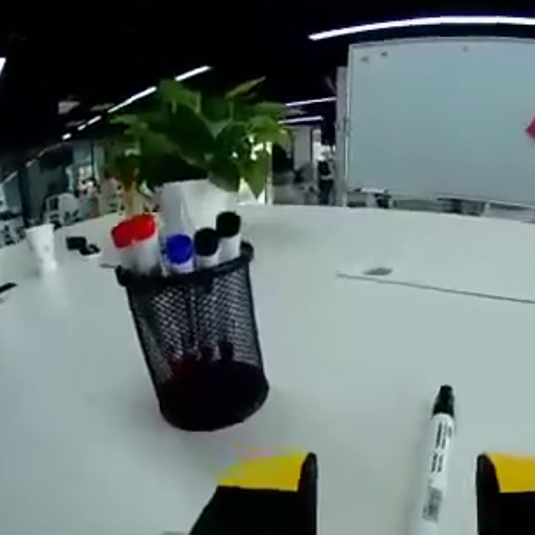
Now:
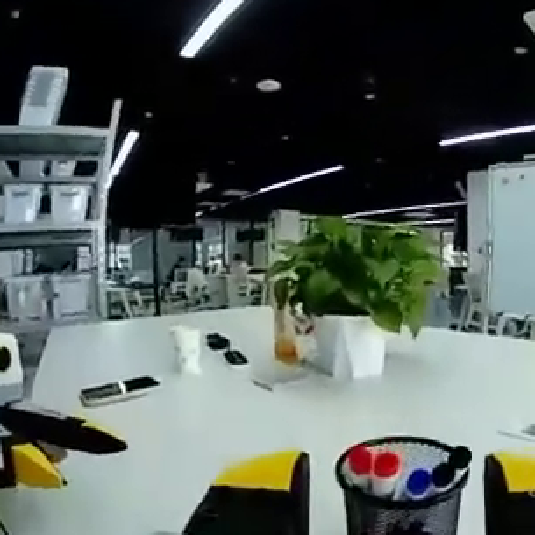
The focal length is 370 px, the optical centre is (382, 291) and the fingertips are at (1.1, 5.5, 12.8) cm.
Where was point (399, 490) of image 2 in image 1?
[164, 264]
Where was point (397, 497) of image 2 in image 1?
[164, 273]
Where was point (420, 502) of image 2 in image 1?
[188, 277]
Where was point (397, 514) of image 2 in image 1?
[181, 312]
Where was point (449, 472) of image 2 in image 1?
[217, 238]
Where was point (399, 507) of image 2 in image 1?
[170, 289]
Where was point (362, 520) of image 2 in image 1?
[153, 335]
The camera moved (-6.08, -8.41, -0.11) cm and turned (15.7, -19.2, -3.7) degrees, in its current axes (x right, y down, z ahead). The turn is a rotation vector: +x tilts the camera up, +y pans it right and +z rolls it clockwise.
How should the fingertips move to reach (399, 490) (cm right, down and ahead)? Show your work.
Same point in image 1: (164, 264)
Lens distortion: too large to triangulate
Depth ≈ 18.8 cm
Right of the camera ≈ 1.0 cm
Down from the camera ≈ 11.3 cm
Offset = (right, down, depth) - fingertips = (1.0, 11.3, 18.8) - (1.1, 5.5, 12.8) = (-0.1, 5.8, 6.0) cm
Between the fingers? no
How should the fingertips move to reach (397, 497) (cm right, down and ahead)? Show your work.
Same point in image 1: (164, 273)
Lens distortion: too large to triangulate
Depth ≈ 18.9 cm
Right of the camera ≈ 0.9 cm
Down from the camera ≈ 11.9 cm
Offset = (right, down, depth) - fingertips = (0.9, 11.9, 18.9) - (1.1, 5.5, 12.8) = (-0.2, 6.4, 6.1) cm
Between the fingers? no
